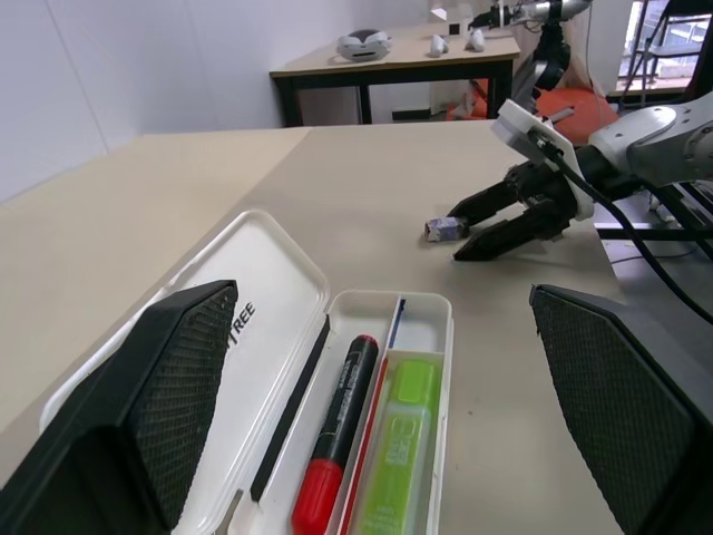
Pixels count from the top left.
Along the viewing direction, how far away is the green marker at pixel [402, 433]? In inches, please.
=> Its depth is about 9.2 inches.
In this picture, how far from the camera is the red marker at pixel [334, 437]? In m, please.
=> 0.233 meters from the camera.
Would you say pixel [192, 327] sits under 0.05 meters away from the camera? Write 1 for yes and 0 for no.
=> 0
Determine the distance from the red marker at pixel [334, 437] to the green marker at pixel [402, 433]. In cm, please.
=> It's about 3.6 centimeters.
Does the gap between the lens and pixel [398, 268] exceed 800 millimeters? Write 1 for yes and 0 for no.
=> 0
